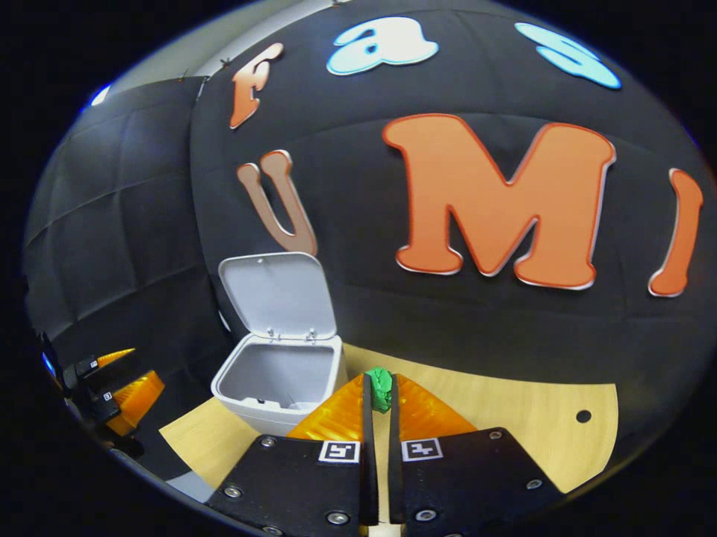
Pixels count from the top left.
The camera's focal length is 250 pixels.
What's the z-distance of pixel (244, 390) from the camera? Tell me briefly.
The z-distance from the camera to pixel (244, 390) is 374 mm.

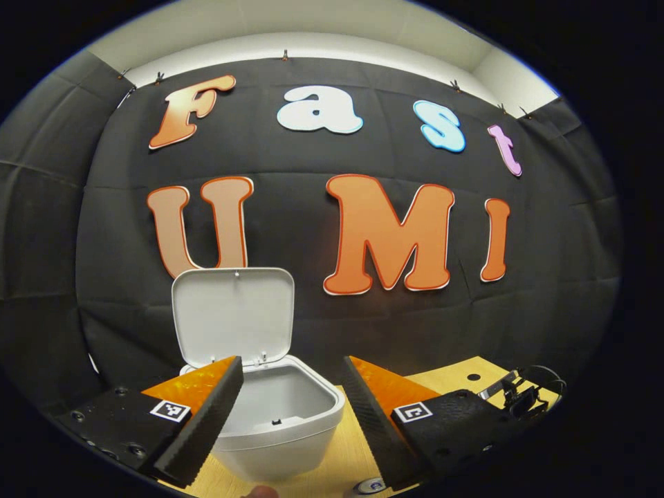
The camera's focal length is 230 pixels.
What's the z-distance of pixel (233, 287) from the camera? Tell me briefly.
The z-distance from the camera to pixel (233, 287) is 343 mm.

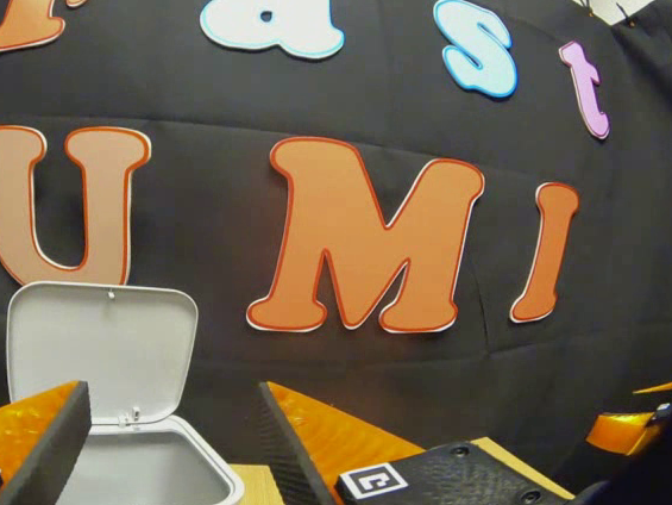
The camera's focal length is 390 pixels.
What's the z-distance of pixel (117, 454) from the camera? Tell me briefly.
The z-distance from the camera to pixel (117, 454) is 400 mm.

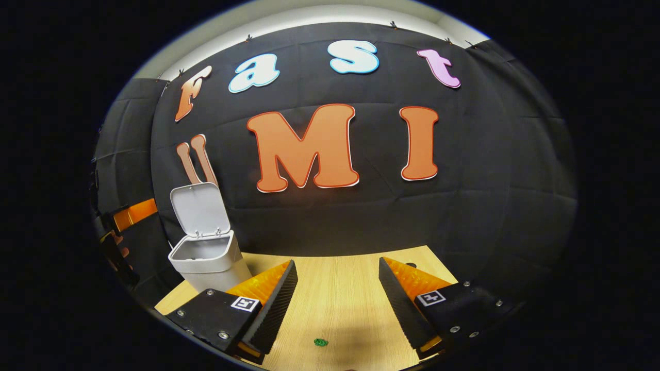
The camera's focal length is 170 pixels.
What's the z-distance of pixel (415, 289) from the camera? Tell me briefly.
The z-distance from the camera to pixel (415, 289) is 83 mm.

